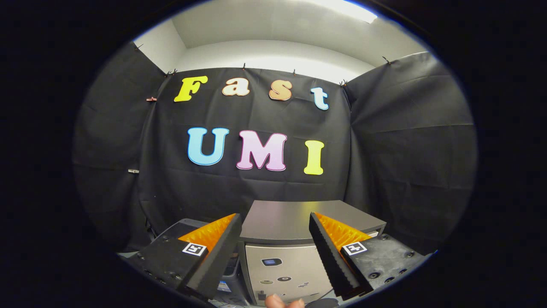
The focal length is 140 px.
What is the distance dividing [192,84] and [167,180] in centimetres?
98.2

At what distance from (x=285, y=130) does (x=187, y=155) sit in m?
0.767

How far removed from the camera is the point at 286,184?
0.993 m

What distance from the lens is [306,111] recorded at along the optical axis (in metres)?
1.102

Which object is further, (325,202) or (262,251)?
(325,202)

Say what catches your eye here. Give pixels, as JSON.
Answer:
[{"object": "small washing machine", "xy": [282, 265]}]

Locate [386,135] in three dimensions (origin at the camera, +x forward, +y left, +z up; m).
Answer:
(0.722, -0.737, 0.189)

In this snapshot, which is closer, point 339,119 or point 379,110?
point 379,110

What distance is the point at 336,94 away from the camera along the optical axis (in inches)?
45.56

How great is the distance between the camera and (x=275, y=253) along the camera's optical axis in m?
0.257

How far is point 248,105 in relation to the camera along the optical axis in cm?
100.8

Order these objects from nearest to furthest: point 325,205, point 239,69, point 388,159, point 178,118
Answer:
point 325,205 < point 388,159 < point 178,118 < point 239,69

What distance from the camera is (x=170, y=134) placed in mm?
851

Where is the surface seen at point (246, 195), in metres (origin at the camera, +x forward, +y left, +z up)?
(0.927, 0.212, -0.281)

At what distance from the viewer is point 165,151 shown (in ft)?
2.717

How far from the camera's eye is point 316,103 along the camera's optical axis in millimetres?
1122

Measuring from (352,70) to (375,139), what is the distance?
1.169 m

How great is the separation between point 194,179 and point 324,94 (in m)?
1.380
